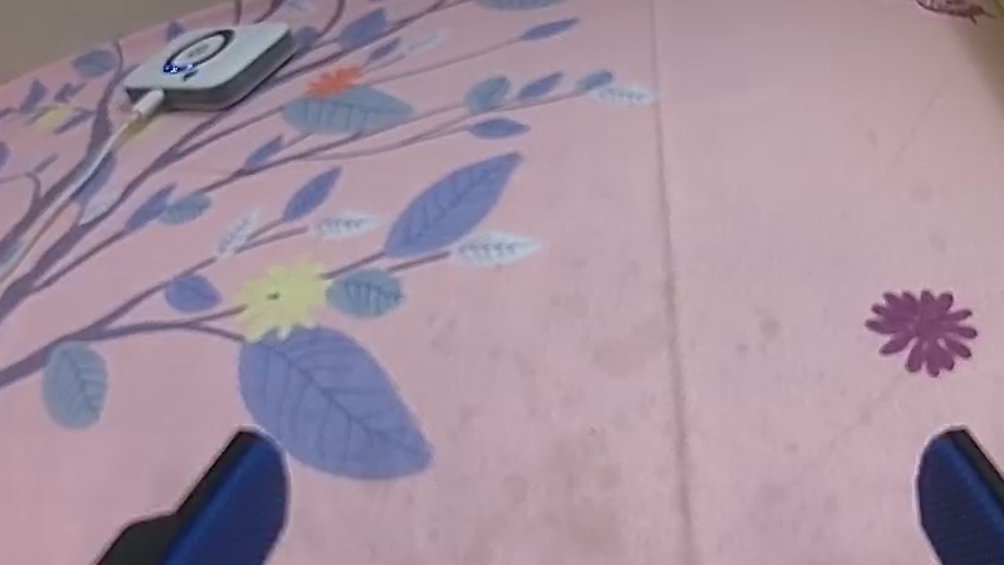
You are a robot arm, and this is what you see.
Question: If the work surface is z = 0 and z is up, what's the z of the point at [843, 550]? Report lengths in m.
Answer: It's 0.000 meters up.

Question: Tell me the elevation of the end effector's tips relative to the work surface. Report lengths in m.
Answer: I'd estimate 0.028 meters.

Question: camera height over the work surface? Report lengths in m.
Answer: It's 0.138 meters up.

